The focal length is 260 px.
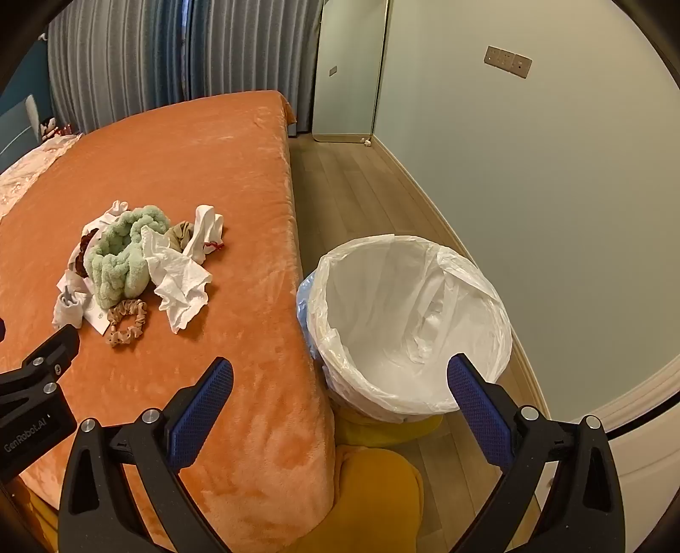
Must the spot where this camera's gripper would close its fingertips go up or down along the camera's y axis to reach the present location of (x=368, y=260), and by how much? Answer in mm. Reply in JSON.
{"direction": "up", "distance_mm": 74}

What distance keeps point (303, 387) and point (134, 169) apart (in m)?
0.74

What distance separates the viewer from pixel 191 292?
29.1cm

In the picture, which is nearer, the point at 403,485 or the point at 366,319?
the point at 403,485

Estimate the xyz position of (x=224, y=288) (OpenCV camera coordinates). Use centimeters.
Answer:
(-15.1, 0.3, 31.8)

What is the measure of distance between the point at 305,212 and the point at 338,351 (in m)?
1.07

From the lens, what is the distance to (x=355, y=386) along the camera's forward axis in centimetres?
23.0

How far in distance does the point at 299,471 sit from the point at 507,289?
98.9 cm

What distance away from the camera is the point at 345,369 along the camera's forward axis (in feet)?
0.78

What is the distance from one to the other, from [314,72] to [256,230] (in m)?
1.83

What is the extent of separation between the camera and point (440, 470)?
58.0 cm

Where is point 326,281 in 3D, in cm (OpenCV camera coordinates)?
(-1.7, -0.5, 30.2)

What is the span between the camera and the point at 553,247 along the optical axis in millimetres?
654

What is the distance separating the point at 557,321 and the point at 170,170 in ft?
4.02

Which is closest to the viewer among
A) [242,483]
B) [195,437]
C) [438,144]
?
[195,437]

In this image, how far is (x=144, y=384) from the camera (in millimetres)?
221

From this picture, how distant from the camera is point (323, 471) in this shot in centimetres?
21.2

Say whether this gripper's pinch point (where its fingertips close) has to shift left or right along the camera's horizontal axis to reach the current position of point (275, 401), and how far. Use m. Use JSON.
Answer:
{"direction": "left", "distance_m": 0.068}

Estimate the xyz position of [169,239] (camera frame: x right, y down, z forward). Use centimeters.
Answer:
(-23.3, -6.3, 29.9)

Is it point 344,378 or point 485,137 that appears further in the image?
point 485,137

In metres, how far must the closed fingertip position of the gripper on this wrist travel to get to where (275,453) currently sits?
0.16

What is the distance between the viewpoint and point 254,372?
25.8 centimetres

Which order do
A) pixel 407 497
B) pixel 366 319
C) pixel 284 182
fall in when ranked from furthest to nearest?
pixel 284 182
pixel 366 319
pixel 407 497

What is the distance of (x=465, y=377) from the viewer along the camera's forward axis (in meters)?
0.09

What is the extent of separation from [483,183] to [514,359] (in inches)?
28.29

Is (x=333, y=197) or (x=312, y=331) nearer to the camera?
(x=312, y=331)

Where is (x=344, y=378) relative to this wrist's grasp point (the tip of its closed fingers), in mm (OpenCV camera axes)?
(2, 54, 117)
